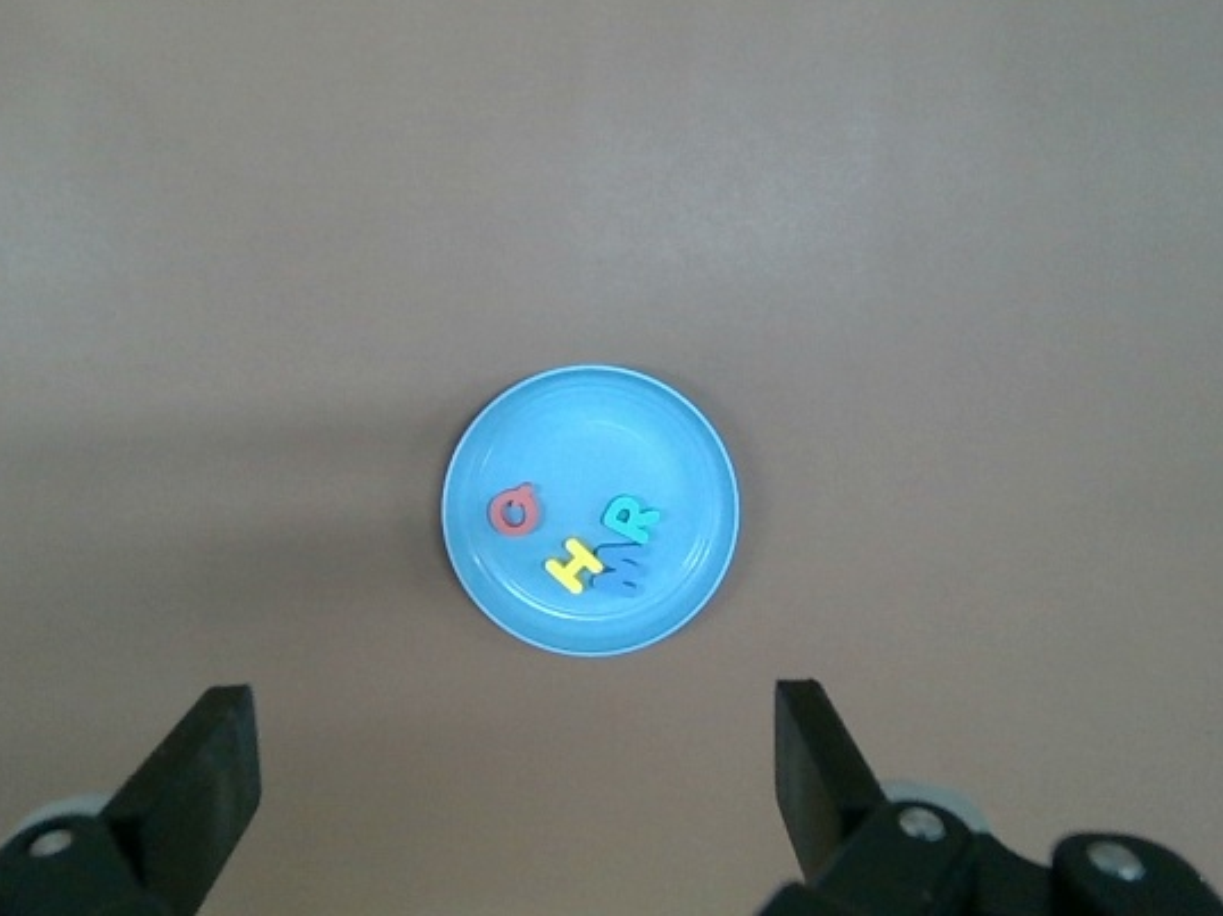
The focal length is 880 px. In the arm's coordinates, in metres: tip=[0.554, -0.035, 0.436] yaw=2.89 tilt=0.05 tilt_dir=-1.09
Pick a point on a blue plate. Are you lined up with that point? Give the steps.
Blue plate: at (587, 485)
Going straight down, the gripper lands at: (575, 411)
Error right in the picture ≈ 0.008 m
Error up in the picture ≈ -0.052 m
Picture right, in the arm's axes = (cos(yaw), sin(yaw)) = (cos(2.89), sin(2.89)) = (-0.969, 0.249)
Picture up, in the arm's axes = (-sin(yaw), cos(yaw)) = (-0.249, -0.969)
Move = error right × picture right + error up × picture up = 0.008 × (-0.969, 0.249) + (-0.052) × (-0.249, -0.969) = (0.005, 0.052) m
New position = tip + move = (0.554, -0.035) + (0.005, 0.052) = (0.559, 0.017) m
Length of the move = √(0.005² + 0.052²) = 0.052 m
Lined up (within 0.02 m)? 0.052 ≥ 0.02, so no
